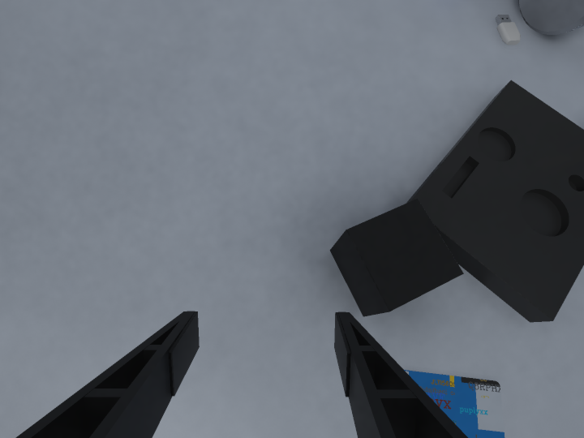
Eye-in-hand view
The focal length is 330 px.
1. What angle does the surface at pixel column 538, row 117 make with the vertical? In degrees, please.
90°.
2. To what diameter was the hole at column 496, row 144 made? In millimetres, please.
31 mm.
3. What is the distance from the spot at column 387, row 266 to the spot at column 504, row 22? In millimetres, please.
308 mm.
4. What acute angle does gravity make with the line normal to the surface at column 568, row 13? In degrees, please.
90°.
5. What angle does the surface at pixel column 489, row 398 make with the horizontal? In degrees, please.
0°.
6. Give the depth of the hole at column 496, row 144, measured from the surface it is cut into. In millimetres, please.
5 mm.
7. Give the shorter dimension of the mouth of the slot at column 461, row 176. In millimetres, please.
9 mm.
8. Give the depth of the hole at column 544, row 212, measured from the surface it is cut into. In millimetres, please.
7 mm.
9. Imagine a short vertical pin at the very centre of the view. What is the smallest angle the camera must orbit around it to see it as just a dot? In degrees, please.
20°.
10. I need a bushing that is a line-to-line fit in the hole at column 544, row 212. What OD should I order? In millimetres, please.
38 mm.
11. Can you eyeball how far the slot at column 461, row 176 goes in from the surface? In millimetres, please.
8 mm.
